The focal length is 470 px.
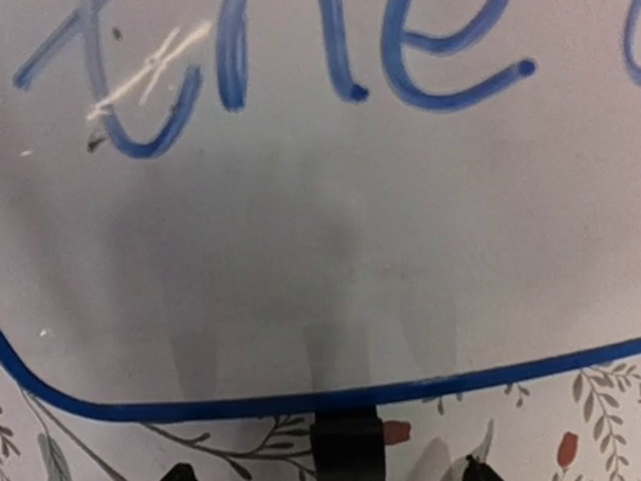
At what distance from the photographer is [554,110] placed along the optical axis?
57 millimetres

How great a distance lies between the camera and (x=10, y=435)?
0.354ft

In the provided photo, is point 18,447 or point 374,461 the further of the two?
point 18,447

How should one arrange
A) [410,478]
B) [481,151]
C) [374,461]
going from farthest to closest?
[410,478] > [374,461] > [481,151]

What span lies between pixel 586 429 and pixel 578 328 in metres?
0.047

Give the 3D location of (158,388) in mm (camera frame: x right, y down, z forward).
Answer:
(-32, 29, 85)

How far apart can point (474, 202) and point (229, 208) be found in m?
0.035

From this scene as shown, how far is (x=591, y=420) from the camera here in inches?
4.23

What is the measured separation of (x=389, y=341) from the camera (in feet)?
0.263

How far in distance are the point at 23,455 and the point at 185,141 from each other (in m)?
0.113

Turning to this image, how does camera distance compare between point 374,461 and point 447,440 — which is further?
point 447,440

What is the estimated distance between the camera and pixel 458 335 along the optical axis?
3.16 inches

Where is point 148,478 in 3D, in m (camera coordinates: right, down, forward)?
(-0.045, 0.062, 0.106)

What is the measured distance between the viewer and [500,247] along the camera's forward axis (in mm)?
69

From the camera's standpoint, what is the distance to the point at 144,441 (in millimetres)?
108

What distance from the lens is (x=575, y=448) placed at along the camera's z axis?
0.347ft

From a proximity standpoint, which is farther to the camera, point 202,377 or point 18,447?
point 18,447

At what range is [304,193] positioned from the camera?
0.205ft

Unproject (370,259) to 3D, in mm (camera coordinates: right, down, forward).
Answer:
(7, 3, 69)

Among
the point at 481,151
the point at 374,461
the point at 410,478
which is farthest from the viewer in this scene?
the point at 410,478

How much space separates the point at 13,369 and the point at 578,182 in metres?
0.112

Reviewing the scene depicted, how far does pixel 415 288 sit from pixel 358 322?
1.1 centimetres

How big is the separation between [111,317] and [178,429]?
0.050 meters
